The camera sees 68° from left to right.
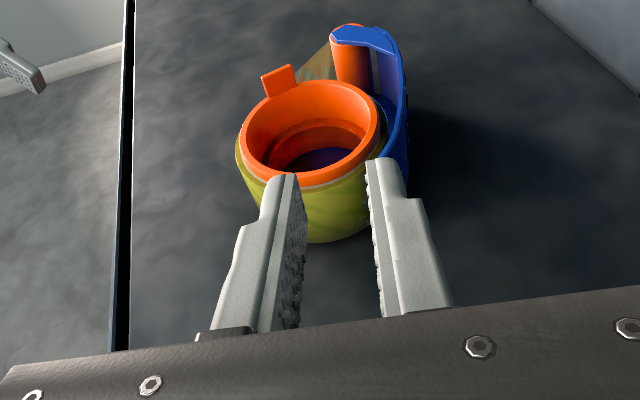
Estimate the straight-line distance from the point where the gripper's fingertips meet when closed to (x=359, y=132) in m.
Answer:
0.13

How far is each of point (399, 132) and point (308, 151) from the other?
91mm

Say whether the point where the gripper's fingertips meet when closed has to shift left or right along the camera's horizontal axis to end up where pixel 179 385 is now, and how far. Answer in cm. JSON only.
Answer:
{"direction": "left", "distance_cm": 2.7}

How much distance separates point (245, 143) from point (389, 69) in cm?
11.6

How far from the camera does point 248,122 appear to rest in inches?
10.59

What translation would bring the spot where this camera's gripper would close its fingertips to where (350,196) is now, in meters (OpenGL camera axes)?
(0.010, -0.001, -0.081)

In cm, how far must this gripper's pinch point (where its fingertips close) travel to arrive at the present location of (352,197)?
8.3

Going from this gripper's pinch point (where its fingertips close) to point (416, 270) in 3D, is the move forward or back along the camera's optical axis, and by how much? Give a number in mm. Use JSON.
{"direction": "back", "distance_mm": 60}

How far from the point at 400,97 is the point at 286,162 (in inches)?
3.65

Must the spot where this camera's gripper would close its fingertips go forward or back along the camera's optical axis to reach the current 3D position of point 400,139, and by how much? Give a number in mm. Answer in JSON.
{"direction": "forward", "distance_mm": 83}

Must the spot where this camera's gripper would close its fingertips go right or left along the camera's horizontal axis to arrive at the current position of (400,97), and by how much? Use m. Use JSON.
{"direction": "right", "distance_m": 0.038}

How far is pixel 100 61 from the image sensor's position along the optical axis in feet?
9.17

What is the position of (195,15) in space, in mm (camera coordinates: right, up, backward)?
(-124, 184, -476)

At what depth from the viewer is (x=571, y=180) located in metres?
0.27

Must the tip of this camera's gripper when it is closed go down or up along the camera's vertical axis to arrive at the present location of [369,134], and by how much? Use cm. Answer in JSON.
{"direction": "up", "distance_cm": 3.1}

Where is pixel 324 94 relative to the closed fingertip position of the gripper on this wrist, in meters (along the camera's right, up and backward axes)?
(-0.003, 0.060, -0.119)

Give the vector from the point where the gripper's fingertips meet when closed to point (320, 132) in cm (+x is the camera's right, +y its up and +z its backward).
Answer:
(-0.5, 4.1, -14.4)

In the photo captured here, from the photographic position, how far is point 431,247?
111mm

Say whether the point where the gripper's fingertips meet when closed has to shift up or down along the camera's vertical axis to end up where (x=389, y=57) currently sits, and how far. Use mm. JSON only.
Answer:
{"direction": "up", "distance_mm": 88}

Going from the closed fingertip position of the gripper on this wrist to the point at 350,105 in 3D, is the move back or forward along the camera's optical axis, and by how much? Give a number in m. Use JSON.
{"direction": "forward", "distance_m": 0.115}
